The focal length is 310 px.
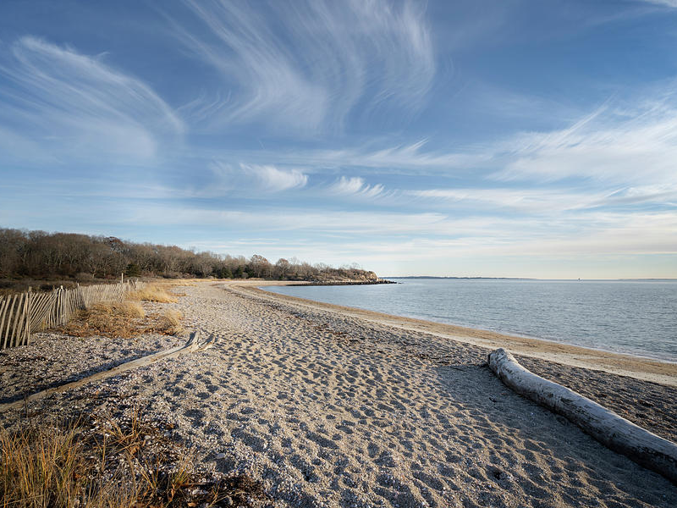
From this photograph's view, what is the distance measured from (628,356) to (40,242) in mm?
66782

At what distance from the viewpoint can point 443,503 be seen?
308 cm

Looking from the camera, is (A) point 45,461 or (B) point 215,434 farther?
(B) point 215,434

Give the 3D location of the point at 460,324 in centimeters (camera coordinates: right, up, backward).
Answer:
(815, -474, -2037)

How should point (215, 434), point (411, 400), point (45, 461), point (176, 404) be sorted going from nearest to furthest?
point (45, 461) → point (215, 434) → point (176, 404) → point (411, 400)

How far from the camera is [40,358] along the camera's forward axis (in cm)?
644

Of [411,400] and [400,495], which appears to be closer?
[400,495]

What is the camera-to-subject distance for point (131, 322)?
10223mm

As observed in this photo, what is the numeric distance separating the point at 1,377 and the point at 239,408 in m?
4.34

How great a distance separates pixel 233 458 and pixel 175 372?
3.26 meters

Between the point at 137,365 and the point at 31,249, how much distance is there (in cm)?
5638

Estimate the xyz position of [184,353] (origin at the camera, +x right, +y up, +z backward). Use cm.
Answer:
(-363, -237, -748)

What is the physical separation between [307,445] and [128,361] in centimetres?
481

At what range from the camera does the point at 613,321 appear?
22731mm

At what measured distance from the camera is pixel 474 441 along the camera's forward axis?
4343mm

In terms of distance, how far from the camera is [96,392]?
481 cm

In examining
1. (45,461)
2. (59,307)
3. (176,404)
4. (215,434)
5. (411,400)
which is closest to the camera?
(45,461)

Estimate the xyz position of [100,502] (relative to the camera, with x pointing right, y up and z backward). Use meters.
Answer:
(-1.73, -1.81, -2.33)

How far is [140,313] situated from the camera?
1129cm

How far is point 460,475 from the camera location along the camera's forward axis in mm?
3536

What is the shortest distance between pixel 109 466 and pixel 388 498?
110 inches

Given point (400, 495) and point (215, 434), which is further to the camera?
point (215, 434)

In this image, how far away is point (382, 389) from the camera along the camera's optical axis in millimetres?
6247
